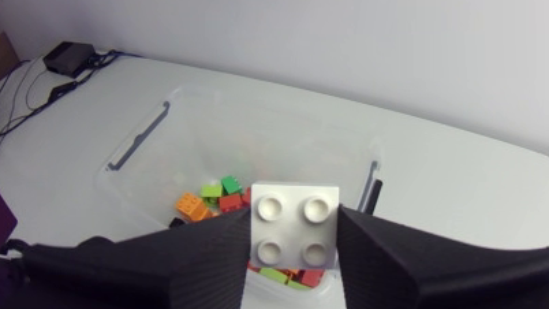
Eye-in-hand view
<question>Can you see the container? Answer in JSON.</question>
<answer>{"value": true}</answer>
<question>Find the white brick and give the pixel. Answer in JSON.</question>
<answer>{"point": [294, 229]}</answer>
